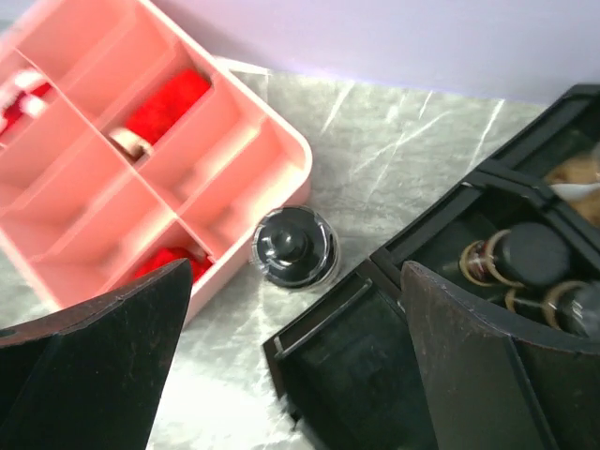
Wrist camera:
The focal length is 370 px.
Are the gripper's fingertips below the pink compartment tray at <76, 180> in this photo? Yes.
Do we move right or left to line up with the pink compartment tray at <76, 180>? Left.
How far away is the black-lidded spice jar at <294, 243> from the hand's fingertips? 0.070 m.
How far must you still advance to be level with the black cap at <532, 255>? 0.052 m.
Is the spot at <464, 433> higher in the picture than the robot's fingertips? No.
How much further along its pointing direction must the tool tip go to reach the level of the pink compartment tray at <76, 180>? 0.178 m.
